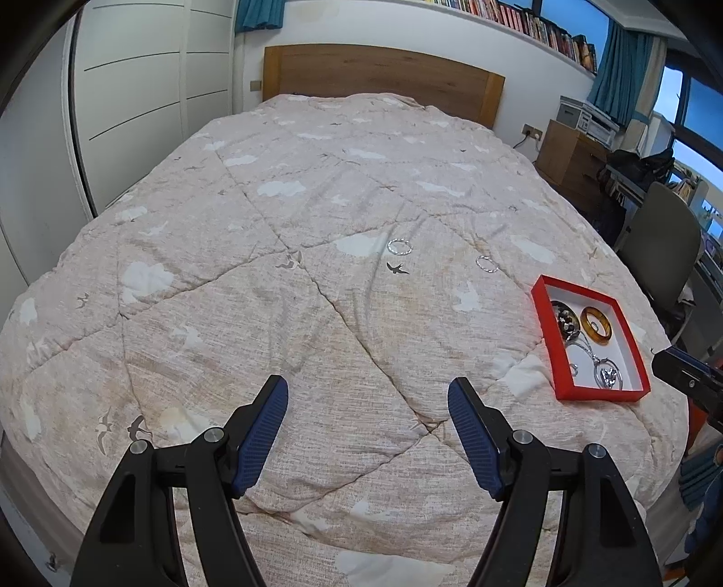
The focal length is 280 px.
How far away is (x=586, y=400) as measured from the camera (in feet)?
0.881

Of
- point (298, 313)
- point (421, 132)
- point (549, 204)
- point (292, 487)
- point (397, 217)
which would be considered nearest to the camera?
point (292, 487)

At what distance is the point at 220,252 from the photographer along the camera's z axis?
1.182 feet

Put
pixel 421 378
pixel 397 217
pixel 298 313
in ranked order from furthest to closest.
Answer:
1. pixel 397 217
2. pixel 298 313
3. pixel 421 378

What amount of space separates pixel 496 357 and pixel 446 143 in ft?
3.366

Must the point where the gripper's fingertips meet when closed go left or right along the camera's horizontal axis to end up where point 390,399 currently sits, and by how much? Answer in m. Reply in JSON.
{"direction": "right", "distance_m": 0.024}

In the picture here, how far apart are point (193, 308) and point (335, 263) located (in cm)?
20.1

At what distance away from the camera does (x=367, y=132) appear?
94.0 centimetres

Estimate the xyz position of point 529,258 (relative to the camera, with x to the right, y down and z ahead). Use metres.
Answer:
(0.317, -0.097, 0.471)

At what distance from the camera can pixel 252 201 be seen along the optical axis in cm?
48.3

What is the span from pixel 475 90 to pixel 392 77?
0.543 meters

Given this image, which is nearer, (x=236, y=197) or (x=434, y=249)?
(x=434, y=249)

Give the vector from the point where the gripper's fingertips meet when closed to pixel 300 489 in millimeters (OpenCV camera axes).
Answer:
(-57, 121, 67)

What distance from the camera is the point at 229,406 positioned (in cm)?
23.5

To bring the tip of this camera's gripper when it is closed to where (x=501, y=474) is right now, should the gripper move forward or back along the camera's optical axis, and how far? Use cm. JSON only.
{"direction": "back", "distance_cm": 7.0}

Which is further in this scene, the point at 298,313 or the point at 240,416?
the point at 298,313

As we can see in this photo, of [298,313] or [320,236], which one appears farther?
[320,236]

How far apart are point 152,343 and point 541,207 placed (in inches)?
39.20

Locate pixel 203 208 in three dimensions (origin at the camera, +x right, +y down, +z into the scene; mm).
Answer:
(-317, -192, 446)

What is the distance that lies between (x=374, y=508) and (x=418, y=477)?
4.9 cm

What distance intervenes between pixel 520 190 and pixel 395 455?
35.80 inches

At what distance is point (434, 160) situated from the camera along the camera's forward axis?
815 mm

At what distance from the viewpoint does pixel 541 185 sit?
831 millimetres

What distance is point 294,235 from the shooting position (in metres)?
0.414

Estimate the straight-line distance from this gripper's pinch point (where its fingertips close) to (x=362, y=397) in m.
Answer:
0.145

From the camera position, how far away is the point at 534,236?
1.758 ft

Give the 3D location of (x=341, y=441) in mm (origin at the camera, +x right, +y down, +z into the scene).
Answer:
(-23, 122, 234)
